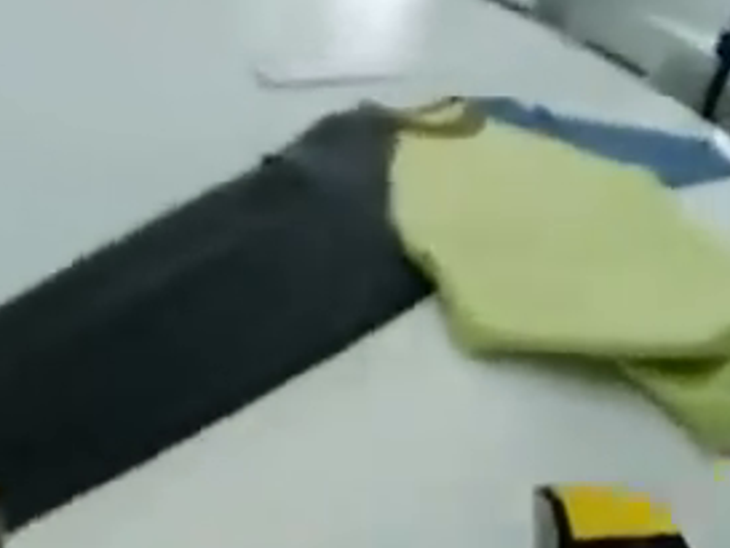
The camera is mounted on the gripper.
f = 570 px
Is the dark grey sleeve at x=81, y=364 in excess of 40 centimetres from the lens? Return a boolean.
false
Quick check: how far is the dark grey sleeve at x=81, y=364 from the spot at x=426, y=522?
approximately 15.6 centimetres
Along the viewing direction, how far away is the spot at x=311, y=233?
approximately 32.4 centimetres
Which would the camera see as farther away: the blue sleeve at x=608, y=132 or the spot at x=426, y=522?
the blue sleeve at x=608, y=132
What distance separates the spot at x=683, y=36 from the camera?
approximately 201.8 centimetres
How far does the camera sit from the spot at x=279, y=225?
approximately 32.5 centimetres
